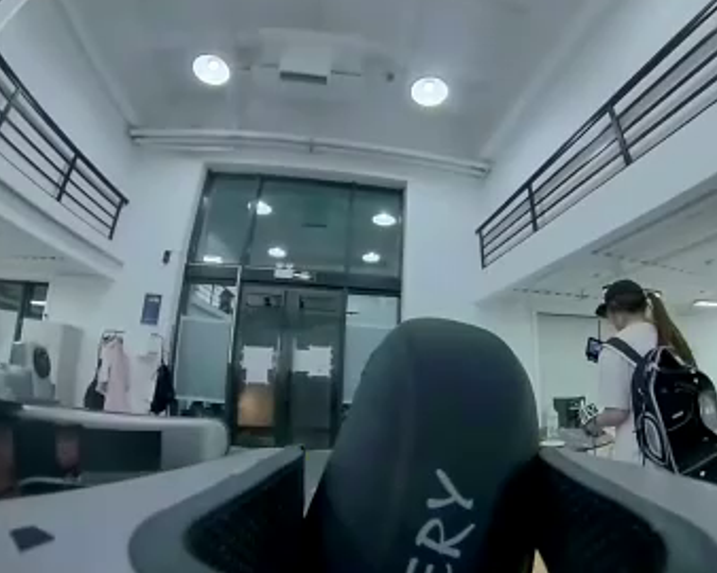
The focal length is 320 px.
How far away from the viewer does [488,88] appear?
3711 mm

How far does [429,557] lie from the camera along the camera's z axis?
7.1 cm

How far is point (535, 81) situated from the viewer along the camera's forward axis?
3.263m

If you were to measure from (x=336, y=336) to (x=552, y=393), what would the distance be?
3.585m

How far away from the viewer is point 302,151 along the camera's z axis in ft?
16.242

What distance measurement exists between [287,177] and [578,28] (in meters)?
4.529

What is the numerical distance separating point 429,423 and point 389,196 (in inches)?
210.88

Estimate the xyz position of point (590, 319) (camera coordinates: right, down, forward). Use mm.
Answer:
(4076, 593, 4700)

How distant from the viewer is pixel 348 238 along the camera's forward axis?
5.003 m

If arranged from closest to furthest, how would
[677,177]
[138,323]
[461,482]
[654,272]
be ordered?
[461,482] < [677,177] < [654,272] < [138,323]

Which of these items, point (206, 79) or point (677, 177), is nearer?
point (677, 177)

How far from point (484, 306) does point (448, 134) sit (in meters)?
2.813

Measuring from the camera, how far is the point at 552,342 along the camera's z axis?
4.604m

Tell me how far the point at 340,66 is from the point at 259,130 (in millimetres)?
1744

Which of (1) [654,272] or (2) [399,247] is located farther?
(2) [399,247]

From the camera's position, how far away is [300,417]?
174.14 inches

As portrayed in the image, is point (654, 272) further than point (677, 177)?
Yes

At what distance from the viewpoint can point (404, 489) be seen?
80mm

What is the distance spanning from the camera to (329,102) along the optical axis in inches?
169.23

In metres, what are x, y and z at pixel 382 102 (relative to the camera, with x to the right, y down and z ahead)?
(0.267, -2.623, 4.236)

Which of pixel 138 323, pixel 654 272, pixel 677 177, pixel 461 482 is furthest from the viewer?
pixel 138 323

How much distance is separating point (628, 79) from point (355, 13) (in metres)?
2.984

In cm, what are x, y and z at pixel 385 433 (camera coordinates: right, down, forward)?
(0.7, 4.4, 9.0)
